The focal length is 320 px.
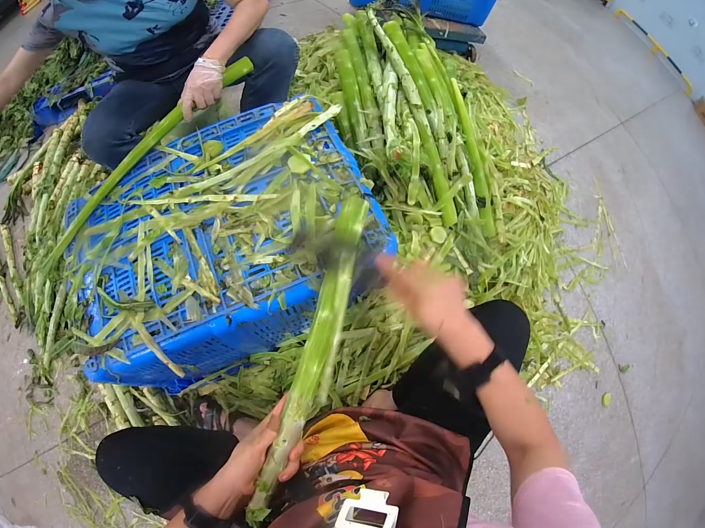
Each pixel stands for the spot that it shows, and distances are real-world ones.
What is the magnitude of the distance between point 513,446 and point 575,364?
73.9cm

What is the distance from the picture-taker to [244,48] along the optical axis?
1.785 feet

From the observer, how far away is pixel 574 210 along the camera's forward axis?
1014 mm

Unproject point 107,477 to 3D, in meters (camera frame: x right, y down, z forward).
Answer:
(-0.388, 0.336, 0.307)

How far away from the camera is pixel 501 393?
1.171 ft

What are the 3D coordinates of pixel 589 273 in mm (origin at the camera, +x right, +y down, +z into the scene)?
(882, 15, 942)

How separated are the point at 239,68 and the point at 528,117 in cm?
119.7

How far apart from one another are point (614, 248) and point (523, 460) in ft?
3.811

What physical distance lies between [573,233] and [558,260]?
15.9 cm

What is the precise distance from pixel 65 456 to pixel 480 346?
126.8 cm

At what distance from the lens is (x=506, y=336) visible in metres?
0.510

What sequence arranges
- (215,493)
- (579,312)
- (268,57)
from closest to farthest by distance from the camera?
(215,493) < (268,57) < (579,312)

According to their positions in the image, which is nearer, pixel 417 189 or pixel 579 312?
pixel 417 189

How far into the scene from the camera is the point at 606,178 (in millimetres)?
1118

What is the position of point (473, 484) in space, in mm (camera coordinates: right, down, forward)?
(363, 624, 708)

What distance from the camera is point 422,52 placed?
0.693m

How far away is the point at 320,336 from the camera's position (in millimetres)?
395

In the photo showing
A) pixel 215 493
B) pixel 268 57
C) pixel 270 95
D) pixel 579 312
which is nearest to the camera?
pixel 215 493

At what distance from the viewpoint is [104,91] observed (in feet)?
2.841

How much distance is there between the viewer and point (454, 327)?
0.408 m

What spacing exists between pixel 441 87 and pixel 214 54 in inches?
21.45

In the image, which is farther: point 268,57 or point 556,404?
point 556,404
